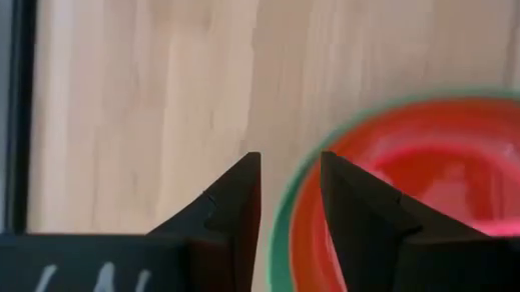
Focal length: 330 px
| the red-orange plate near (457, 157) forward separation from the fingertips along the gripper's pointing direction | 3.8 in. |
| left or right from the gripper to the red-orange plate near (457, 157) | Right. |
